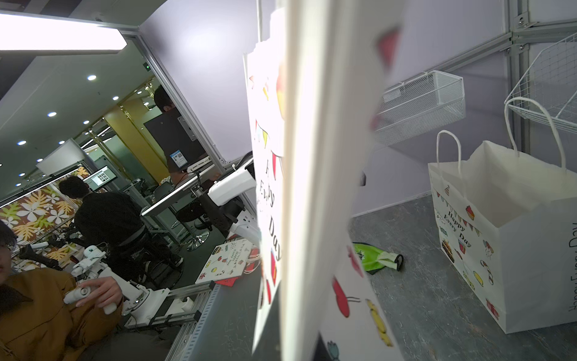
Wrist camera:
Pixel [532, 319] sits 38.2 cm from the camera.
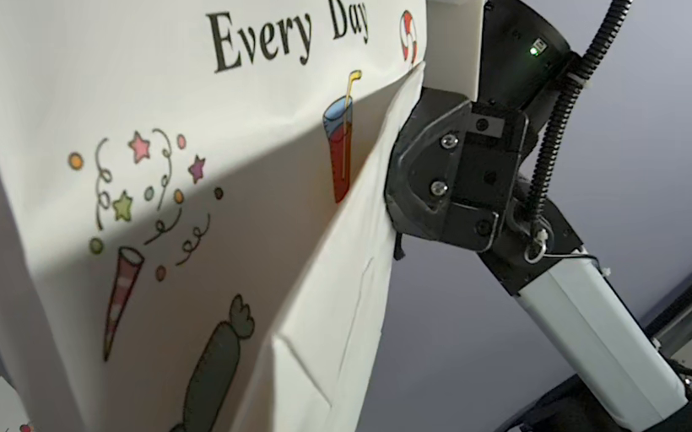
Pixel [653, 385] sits 46.4 cm from the camera.
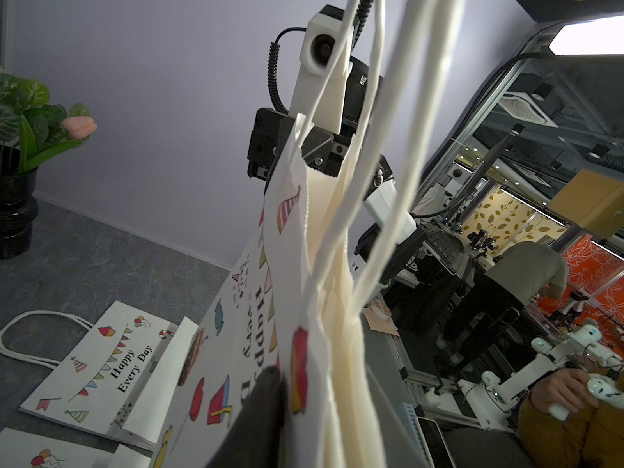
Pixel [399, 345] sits 99.4 cm from the camera.
